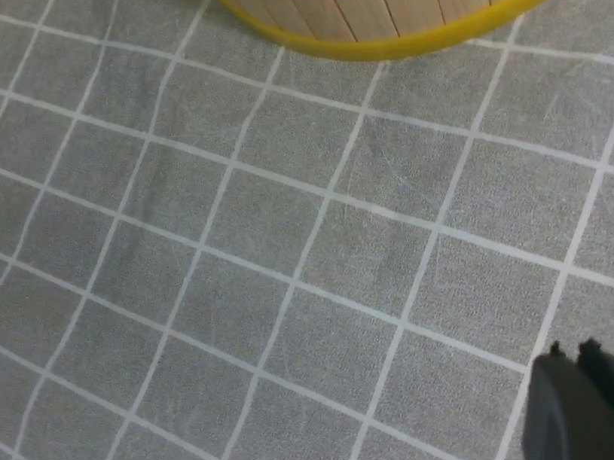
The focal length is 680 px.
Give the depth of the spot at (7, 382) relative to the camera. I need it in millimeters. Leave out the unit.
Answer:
326
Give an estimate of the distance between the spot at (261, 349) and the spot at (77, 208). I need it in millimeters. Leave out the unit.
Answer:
124
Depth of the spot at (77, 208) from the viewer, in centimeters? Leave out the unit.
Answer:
33.6
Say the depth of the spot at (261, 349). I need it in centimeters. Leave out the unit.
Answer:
28.2
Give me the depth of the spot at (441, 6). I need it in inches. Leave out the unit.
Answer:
10.2
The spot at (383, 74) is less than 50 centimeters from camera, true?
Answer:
yes
